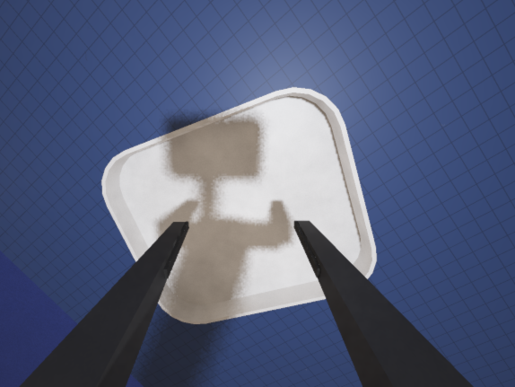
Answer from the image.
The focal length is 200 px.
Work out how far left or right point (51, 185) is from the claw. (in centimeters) Left: 19.5 centimeters.
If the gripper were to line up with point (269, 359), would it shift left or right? Right.
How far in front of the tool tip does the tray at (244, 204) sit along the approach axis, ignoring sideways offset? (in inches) Approx. 2.6 inches.
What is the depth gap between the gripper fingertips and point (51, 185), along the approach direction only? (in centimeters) Approx. 8.7 centimeters.
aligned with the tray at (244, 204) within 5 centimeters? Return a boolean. True
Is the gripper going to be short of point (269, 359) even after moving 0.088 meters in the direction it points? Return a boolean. False
